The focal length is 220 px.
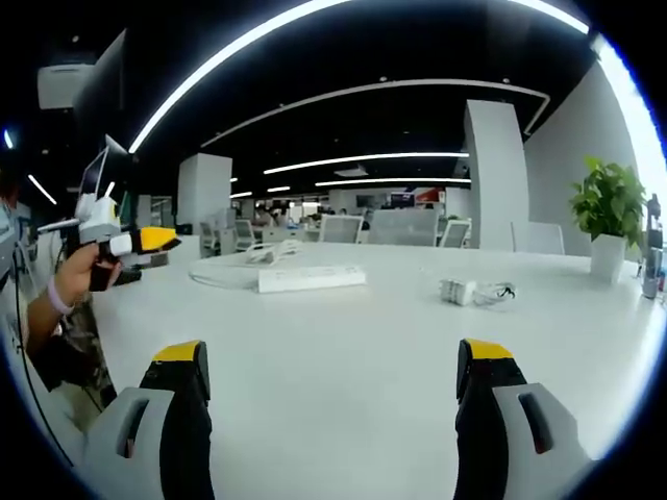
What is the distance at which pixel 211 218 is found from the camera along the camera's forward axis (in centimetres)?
393.9

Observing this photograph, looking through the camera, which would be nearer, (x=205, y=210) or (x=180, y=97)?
(x=180, y=97)

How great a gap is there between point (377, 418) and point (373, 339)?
0.370 feet

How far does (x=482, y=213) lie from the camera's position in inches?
85.61

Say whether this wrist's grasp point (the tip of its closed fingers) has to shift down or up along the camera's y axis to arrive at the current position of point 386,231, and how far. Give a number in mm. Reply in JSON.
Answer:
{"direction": "up", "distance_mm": 165}

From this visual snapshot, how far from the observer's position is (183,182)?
13.030 feet

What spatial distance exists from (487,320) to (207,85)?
3503mm

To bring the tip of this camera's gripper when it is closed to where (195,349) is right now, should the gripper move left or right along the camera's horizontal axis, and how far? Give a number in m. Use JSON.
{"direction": "left", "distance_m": 0.077}

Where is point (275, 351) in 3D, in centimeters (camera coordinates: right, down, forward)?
(-5.7, 10.1, 19.7)

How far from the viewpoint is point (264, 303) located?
0.324 metres

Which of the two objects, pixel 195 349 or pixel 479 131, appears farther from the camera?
pixel 479 131

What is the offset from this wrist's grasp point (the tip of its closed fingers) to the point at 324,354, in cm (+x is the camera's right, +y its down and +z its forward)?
(-1.9, 4.6, 6.7)

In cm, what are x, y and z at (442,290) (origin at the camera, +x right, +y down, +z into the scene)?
(17.8, 6.6, 32.3)

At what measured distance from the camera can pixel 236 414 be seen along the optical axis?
10.9 cm

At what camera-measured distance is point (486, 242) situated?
2.186 m

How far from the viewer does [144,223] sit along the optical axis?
4.017 metres

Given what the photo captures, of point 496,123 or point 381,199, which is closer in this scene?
point 496,123

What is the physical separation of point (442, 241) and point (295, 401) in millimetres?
1737

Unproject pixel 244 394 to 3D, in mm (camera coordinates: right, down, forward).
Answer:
(-67, 110, 131)

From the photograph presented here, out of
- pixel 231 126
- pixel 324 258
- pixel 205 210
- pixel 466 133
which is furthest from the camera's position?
pixel 205 210

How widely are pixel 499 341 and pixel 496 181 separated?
2.725 metres

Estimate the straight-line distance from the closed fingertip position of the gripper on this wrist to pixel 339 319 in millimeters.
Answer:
152

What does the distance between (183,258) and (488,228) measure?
11.042ft

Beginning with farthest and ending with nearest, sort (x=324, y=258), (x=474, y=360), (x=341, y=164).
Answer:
(x=341, y=164) → (x=324, y=258) → (x=474, y=360)

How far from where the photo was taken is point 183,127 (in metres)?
2.896

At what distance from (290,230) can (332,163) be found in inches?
90.89

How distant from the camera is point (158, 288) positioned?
1.161 feet
